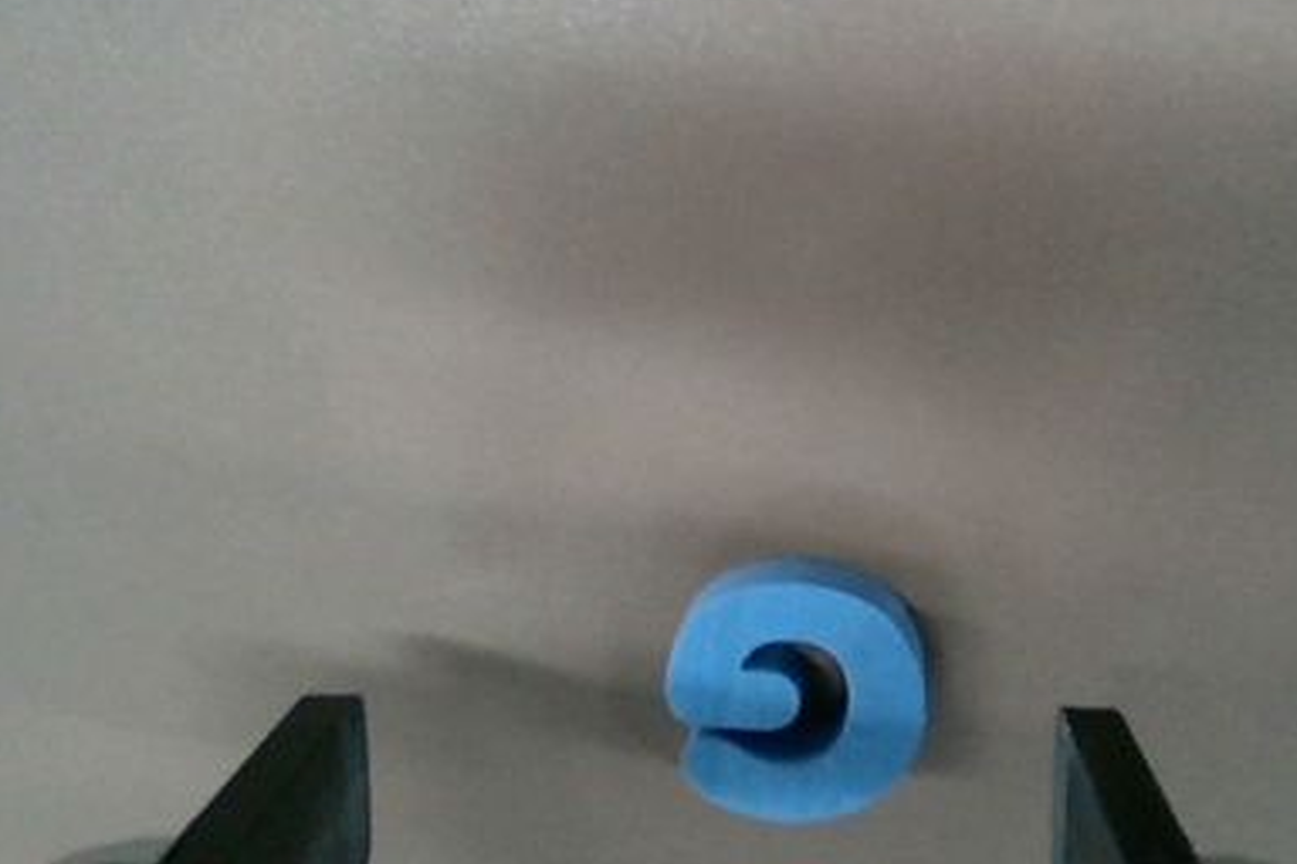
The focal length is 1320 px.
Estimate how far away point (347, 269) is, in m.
0.16
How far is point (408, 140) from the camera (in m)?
0.16
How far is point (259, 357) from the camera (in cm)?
16.2
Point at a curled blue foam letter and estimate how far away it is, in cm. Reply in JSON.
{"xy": [794, 679], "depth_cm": 16.2}
